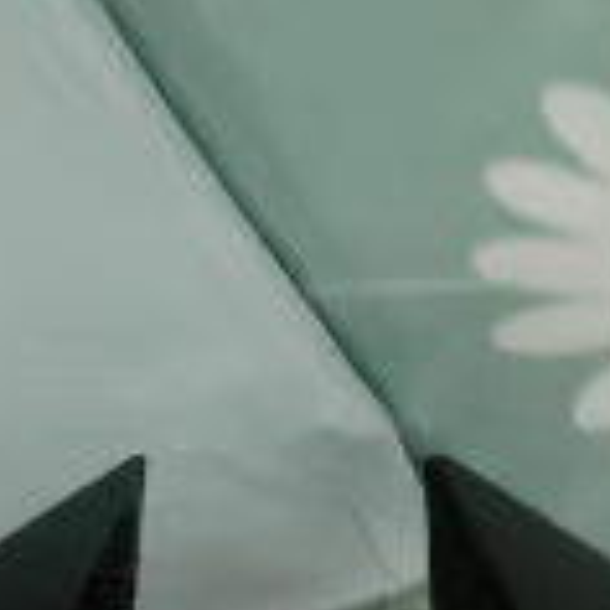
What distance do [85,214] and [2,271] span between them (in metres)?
0.032

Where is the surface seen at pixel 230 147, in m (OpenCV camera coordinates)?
(-0.016, -0.033, 0.248)

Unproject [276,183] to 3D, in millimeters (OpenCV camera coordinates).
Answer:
(-6, -26, 252)

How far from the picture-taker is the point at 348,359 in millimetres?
288

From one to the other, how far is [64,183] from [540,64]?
0.355ft

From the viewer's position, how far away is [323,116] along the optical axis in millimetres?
238

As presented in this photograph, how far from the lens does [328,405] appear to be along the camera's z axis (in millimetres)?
302

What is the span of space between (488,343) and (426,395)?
0.025m

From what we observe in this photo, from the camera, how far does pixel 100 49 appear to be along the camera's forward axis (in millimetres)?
236

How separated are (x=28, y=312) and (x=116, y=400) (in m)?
0.036

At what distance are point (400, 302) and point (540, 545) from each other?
0.117 m

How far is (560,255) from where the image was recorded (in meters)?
0.252

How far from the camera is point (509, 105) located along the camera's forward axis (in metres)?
0.228

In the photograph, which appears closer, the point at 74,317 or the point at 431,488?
the point at 431,488

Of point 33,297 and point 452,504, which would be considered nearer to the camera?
point 452,504

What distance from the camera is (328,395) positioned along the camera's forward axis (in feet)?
0.982

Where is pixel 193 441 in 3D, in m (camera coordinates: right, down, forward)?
(-0.030, 0.037, 0.323)

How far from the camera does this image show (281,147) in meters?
0.246

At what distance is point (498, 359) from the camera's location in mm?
278
